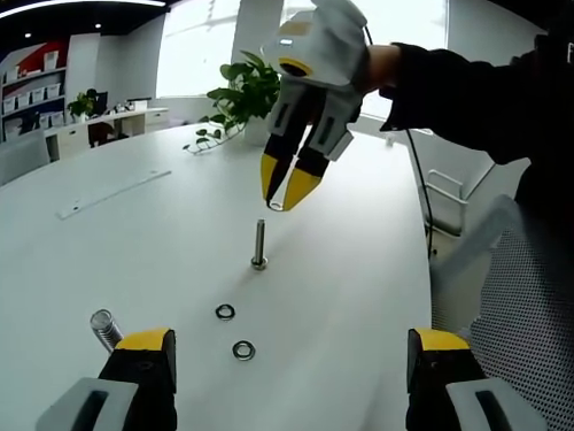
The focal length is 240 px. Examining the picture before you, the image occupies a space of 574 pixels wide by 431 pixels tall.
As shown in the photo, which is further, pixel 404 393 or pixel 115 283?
pixel 115 283

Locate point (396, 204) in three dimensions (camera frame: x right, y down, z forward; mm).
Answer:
(256, -29, 528)

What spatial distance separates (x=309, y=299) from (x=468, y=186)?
1618mm

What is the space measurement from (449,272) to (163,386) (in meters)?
0.345

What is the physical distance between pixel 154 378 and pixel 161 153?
0.777 meters

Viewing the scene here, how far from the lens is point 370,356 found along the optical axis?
186 millimetres

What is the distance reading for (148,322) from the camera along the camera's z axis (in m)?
0.186

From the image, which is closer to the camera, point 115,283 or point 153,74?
point 115,283

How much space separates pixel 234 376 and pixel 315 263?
0.575 ft

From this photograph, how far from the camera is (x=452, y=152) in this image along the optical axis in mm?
1803

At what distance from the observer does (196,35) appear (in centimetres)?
276.6

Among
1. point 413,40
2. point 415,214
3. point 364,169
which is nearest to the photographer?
point 415,214

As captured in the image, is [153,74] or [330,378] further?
[153,74]

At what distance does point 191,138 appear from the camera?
2.997ft

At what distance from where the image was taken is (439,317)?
9.37 inches

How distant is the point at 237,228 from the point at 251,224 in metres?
0.025

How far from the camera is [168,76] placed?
3251mm

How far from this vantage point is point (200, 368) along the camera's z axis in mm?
158

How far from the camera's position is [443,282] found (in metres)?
0.277

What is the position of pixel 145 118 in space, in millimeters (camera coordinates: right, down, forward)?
(-1996, -1394, 2828)

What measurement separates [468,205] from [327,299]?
4.363 feet

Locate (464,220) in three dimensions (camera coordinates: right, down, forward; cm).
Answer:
(97.5, 1.2, 107.9)

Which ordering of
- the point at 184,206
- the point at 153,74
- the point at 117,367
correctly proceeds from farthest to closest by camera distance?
1. the point at 153,74
2. the point at 184,206
3. the point at 117,367
